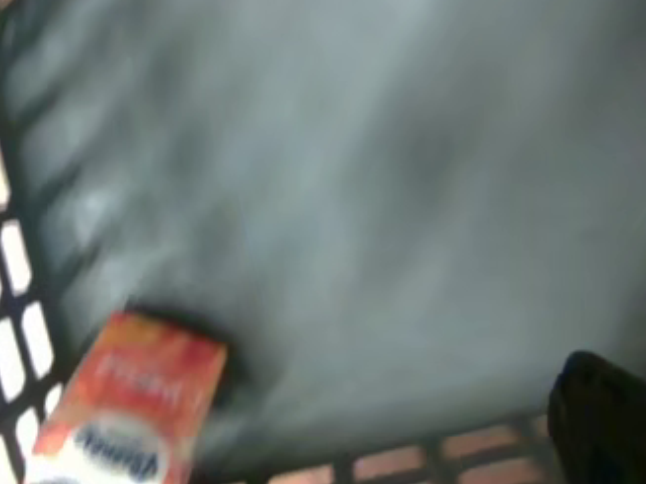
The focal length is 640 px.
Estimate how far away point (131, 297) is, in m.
0.286
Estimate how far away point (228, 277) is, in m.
0.282
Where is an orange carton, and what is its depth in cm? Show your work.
Pixel: (111, 457)
Endpoints: (62, 401), (191, 444)
Apparent size = sqrt((191 - 62)^2 + (444 - 401)^2) = 136 px
Physical size: about 4.9 cm
Distance = focal length * physical size / apparent size = 640 * 4.9 / 136 = 23.1 cm
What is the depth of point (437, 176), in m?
0.273
